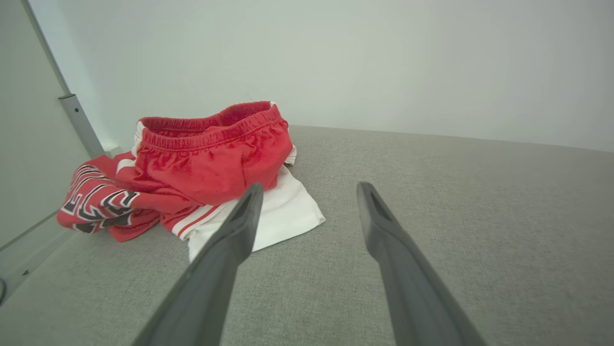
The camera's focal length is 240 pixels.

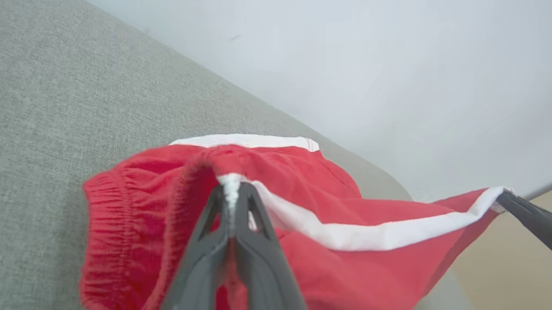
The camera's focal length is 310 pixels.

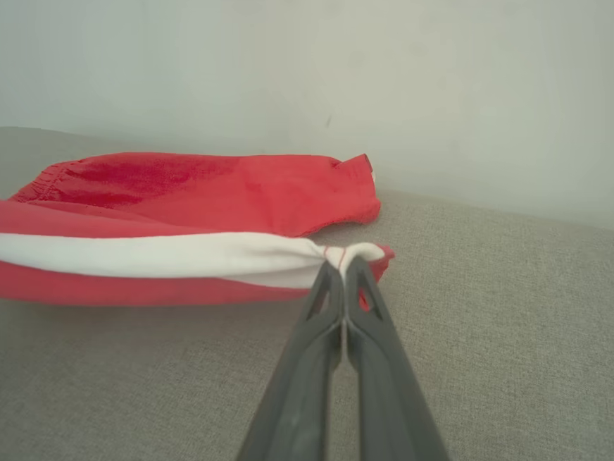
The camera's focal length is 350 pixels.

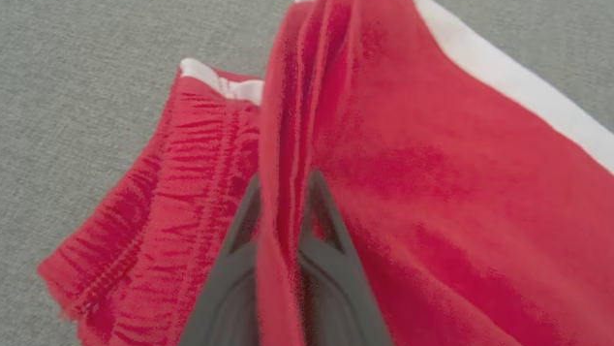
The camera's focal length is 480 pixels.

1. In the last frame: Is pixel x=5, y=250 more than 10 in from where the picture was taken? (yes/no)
No
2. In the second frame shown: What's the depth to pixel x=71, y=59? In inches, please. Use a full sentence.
The camera's distance to pixel x=71, y=59 comes out to 8.8 in.
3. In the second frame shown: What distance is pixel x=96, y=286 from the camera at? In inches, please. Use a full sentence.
From where the picture was taken, pixel x=96, y=286 is about 5.2 in away.
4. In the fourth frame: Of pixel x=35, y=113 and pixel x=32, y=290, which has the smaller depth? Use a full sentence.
Weighing pixel x=35, y=113 against pixel x=32, y=290 for camera distance, the nearer is pixel x=32, y=290.
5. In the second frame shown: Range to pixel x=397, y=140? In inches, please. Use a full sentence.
The distance between the lens and pixel x=397, y=140 is 33.5 in.
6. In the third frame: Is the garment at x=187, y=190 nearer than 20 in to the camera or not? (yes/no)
Yes
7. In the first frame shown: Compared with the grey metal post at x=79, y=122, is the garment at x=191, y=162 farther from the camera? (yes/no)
No
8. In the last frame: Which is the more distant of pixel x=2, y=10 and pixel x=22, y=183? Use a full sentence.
Of the two, pixel x=2, y=10 and pixel x=22, y=183, the farther is pixel x=2, y=10.
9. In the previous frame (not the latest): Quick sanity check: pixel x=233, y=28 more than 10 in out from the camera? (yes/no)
Yes
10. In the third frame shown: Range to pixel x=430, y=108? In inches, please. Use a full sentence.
From the look of it, pixel x=430, y=108 is 18.2 in from the camera.
